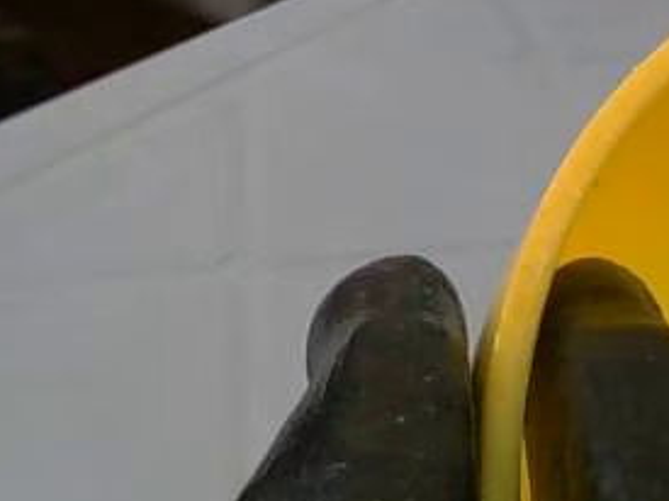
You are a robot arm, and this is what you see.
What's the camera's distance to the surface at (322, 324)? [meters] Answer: The depth of the surface at (322, 324) is 0.083 m.
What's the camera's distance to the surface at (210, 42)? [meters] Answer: The depth of the surface at (210, 42) is 0.334 m.
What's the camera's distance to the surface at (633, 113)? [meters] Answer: The depth of the surface at (633, 113) is 0.085 m.
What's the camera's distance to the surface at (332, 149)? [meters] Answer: The depth of the surface at (332, 149) is 0.287 m.
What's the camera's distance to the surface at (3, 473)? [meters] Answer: The depth of the surface at (3, 473) is 0.184 m.
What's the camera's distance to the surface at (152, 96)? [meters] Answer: The depth of the surface at (152, 96) is 0.301 m.
